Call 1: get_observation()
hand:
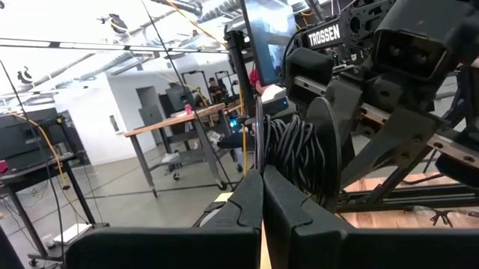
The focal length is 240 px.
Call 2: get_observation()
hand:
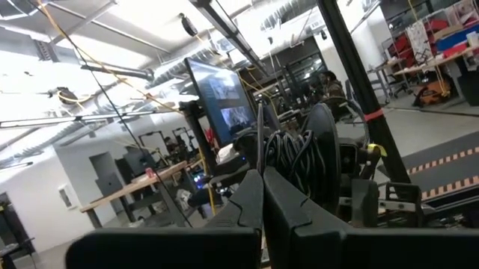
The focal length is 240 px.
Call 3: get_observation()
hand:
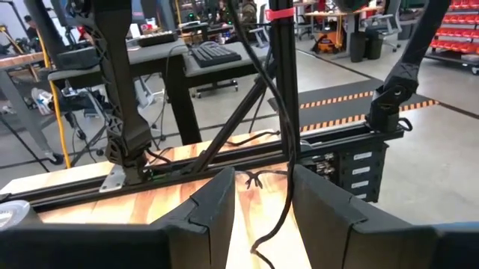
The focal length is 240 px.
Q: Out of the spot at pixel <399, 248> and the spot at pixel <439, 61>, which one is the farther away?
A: spot at pixel <439, 61>
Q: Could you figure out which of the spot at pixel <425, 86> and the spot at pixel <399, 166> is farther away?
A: spot at pixel <425, 86>
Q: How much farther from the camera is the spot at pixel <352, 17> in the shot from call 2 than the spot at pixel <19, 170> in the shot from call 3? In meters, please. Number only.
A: 2.93
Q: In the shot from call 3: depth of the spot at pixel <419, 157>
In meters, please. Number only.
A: 1.64
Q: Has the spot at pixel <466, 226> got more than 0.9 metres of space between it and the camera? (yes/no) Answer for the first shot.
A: No.
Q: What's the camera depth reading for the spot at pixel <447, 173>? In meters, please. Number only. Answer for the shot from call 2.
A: 2.09
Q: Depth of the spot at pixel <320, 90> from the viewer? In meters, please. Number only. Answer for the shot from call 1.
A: 0.23
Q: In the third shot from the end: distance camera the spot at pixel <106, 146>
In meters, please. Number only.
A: 5.74
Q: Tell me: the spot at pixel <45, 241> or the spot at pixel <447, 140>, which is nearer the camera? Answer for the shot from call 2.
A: spot at pixel <447, 140>
